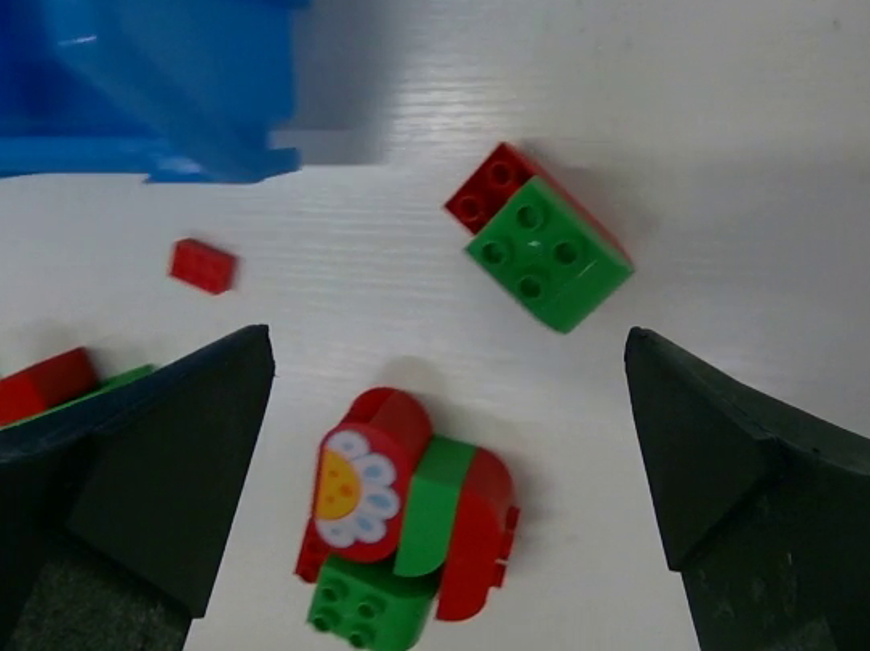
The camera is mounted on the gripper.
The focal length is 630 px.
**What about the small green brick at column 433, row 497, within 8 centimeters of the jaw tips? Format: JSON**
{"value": false}

